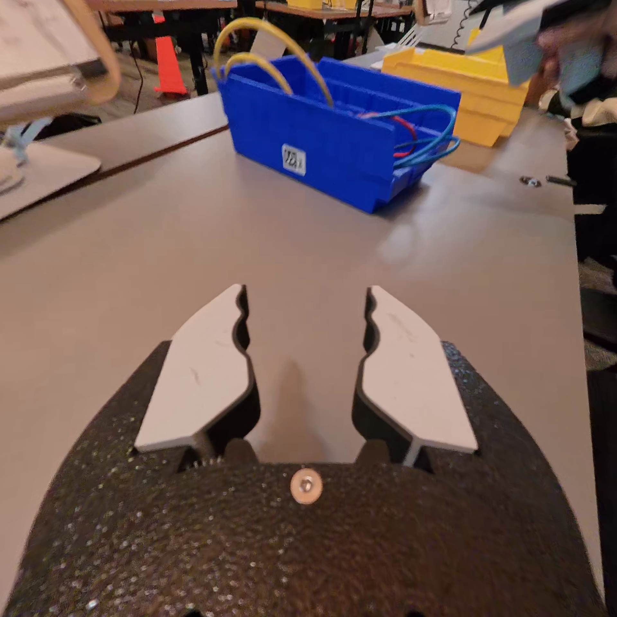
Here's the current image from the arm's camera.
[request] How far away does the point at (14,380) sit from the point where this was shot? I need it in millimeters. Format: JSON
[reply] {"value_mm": 186}
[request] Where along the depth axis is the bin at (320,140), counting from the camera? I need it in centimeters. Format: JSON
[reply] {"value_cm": 31.7}
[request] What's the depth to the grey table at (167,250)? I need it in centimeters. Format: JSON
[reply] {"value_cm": 27.9}
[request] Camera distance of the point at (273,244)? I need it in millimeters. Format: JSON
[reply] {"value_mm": 298}
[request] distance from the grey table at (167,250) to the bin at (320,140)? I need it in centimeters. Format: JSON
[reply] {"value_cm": 22.3}
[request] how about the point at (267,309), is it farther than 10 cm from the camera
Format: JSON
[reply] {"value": true}
